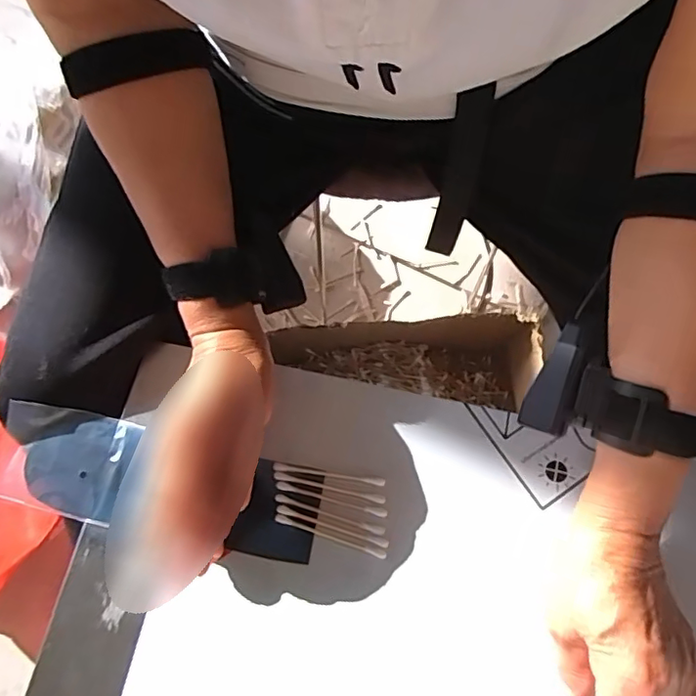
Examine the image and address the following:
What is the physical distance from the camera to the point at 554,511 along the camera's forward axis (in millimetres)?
361

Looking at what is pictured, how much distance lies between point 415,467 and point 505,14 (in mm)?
262

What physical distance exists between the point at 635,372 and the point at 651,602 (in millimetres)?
116

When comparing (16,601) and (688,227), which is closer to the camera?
(688,227)

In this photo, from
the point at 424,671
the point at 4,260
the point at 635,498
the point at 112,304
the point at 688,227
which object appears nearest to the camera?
the point at 688,227

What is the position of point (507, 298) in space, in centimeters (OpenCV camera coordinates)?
(25.3, -7.8, 89.3)

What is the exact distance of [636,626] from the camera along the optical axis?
0.278 meters

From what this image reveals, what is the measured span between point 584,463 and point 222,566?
24.2 centimetres

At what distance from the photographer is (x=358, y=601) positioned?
34.7 cm

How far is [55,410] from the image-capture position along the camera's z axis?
37.6cm

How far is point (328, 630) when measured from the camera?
0.343 m

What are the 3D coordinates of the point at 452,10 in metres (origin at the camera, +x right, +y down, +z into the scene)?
(0.039, -0.127, 0.212)

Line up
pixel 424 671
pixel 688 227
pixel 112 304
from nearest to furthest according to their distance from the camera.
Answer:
pixel 688 227, pixel 424 671, pixel 112 304

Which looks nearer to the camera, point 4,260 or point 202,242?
point 202,242

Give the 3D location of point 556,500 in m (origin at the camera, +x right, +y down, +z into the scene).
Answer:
(0.135, 0.099, 0.364)

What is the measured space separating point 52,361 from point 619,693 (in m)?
0.373

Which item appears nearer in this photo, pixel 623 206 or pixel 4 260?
pixel 623 206

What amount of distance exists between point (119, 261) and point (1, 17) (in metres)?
0.658

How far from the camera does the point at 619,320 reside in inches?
12.02

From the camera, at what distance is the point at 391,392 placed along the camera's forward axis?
0.388m

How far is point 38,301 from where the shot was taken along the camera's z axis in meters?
0.376

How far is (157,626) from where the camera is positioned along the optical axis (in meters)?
0.344

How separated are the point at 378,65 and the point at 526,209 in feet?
0.713
